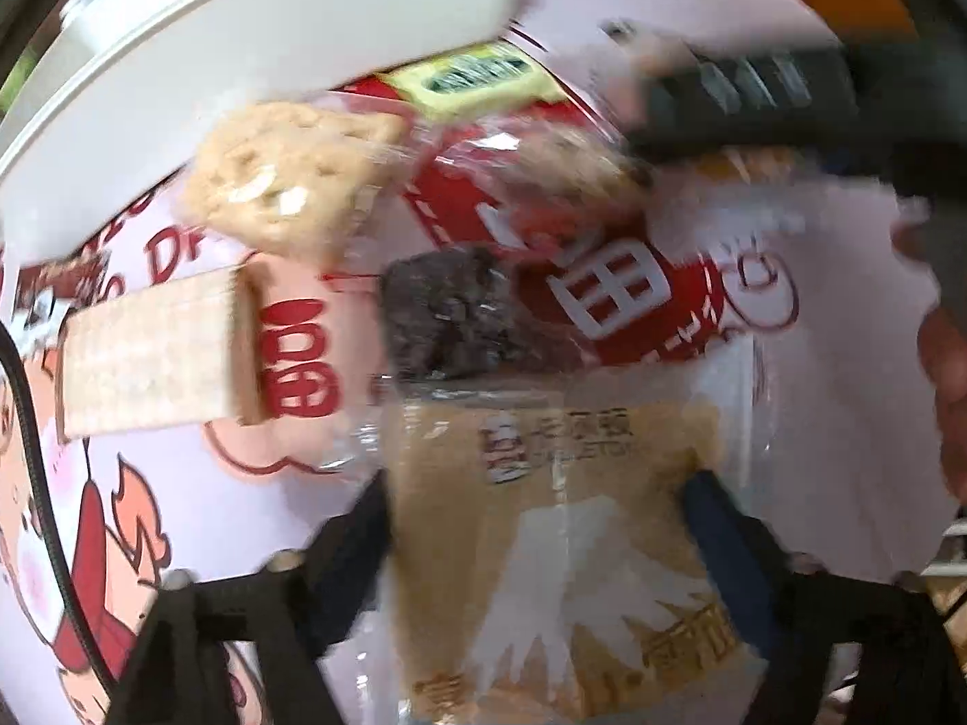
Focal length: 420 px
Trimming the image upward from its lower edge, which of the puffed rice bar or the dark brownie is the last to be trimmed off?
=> the puffed rice bar
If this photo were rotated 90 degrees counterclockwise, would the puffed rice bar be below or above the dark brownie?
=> below
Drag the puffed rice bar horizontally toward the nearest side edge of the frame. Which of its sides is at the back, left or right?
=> right
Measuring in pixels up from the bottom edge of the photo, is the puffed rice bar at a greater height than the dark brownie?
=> yes
